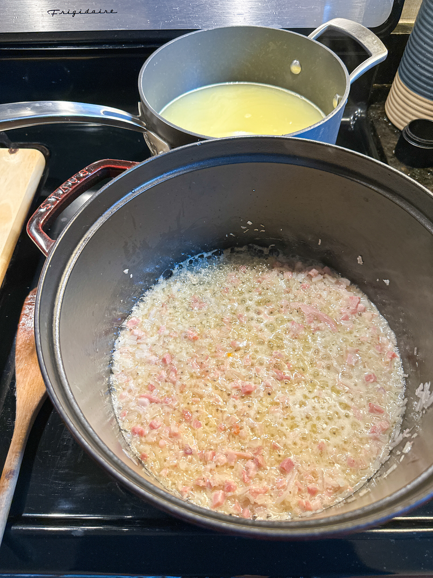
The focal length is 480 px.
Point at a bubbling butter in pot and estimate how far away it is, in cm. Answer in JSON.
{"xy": [257, 384], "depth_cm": 39.1}
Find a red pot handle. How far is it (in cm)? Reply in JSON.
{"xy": [68, 197], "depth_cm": 41.2}
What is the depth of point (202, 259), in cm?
46.4
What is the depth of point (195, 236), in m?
0.446
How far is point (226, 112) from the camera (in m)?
0.486
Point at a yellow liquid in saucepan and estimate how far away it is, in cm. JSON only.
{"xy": [241, 110], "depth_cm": 48.6}
